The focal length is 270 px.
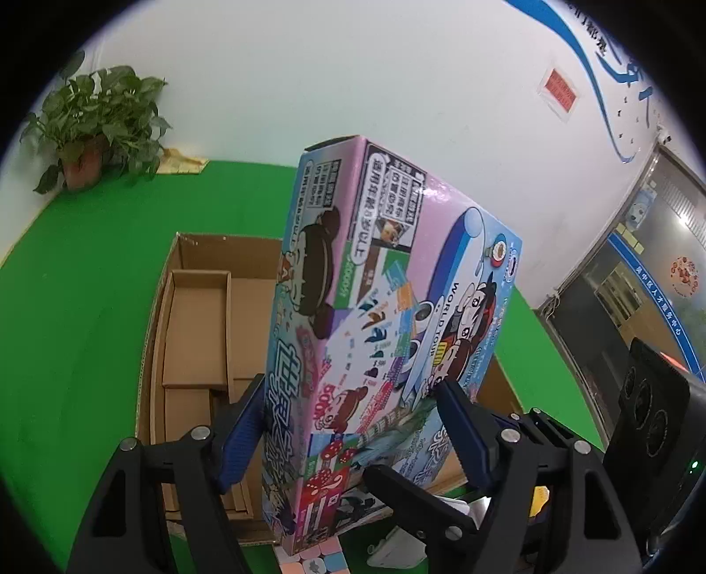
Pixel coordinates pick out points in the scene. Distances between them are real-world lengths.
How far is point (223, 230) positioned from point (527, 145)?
1198mm

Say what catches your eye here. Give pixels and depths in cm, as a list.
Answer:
- colourful cartoon-printed board-game box [380,318]: 7.7 cm
- open brown cardboard carton [208,247]: 31.3 cm

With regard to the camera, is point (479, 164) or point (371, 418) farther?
point (479, 164)

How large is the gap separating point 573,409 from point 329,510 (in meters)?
0.684

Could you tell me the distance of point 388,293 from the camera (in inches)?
2.97

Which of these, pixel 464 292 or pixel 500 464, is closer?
pixel 500 464

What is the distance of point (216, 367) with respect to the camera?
242 millimetres

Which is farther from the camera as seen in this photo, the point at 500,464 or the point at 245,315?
the point at 245,315

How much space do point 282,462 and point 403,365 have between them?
58 mm

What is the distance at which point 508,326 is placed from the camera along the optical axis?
575 mm

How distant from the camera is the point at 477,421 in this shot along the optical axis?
7.7 cm

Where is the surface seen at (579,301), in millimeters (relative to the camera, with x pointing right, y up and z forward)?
(2015, 22, 1809)

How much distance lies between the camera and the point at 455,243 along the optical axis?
88 millimetres

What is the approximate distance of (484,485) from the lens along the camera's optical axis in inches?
2.34

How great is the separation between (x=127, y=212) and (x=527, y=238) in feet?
5.740

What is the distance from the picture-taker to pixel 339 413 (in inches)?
3.16

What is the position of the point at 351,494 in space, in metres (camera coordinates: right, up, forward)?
(-0.001, -0.086, 0.102)

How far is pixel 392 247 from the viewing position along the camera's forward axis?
0.071 metres
